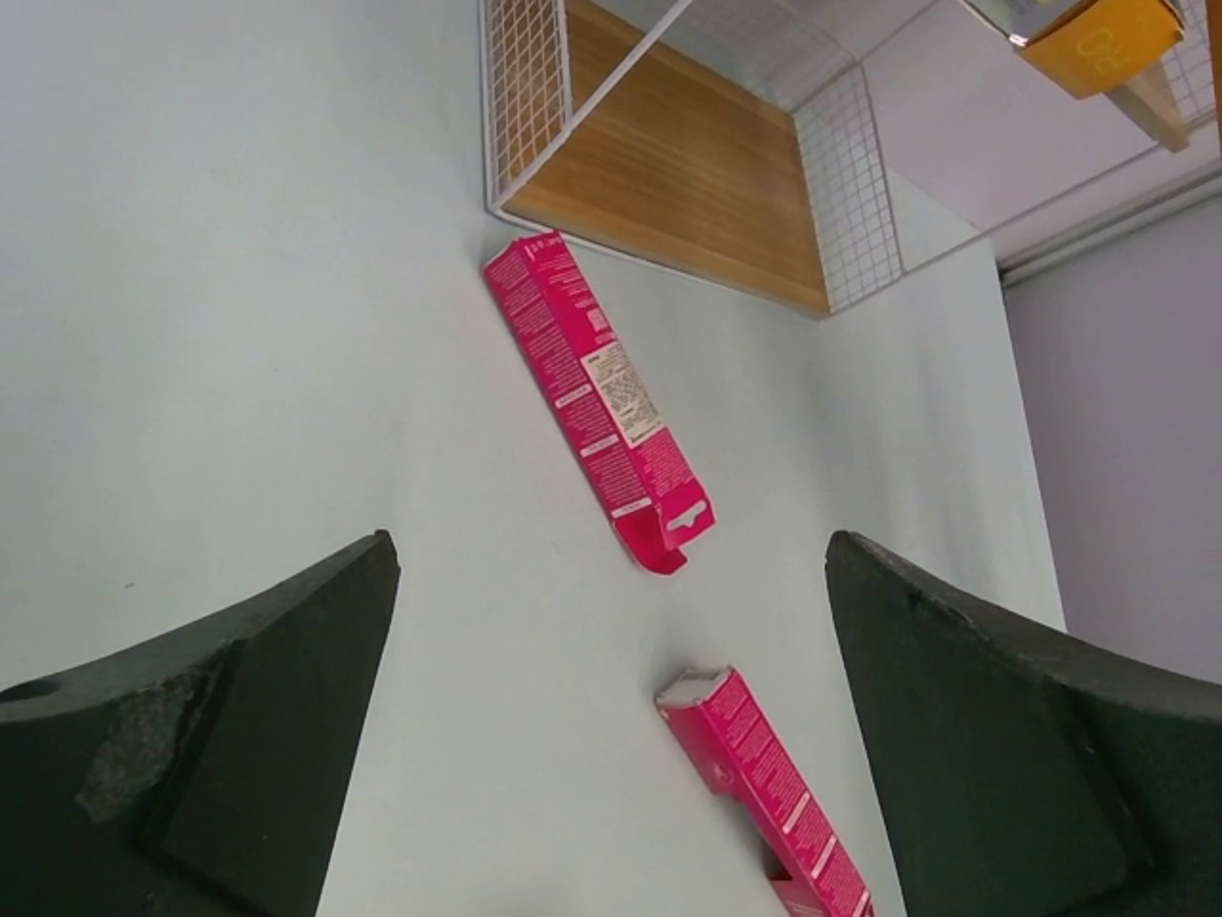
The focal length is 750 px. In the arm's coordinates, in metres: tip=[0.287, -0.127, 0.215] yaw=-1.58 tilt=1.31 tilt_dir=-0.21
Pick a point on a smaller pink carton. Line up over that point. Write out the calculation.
Smaller pink carton: at (711, 711)
Where the gripper would land: (312, 654)
Error right in the picture ≈ 0.191 m
Error up in the picture ≈ -0.019 m
Picture right, in the arm's axes = (cos(yaw), sin(yaw)) = (cos(-1.58), sin(-1.58)) = (-0.009, -1.000)
Picture up, in the arm's axes = (-sin(yaw), cos(yaw)) = (1.000, -0.009)
Move = error right × picture right + error up × picture up = 0.191 × (-0.009, -1.000) + (-0.019) × (1.000, -0.009) = (-0.021, -0.191) m
Goal = tip + move = (0.287, -0.127) + (-0.021, -0.191) = (0.266, -0.318) m
Distance to move = √((-0.021)² + (-0.191)²) = 0.192 m
Already lined up (within 0.02 m)? 0.192 ≥ 0.02, so no
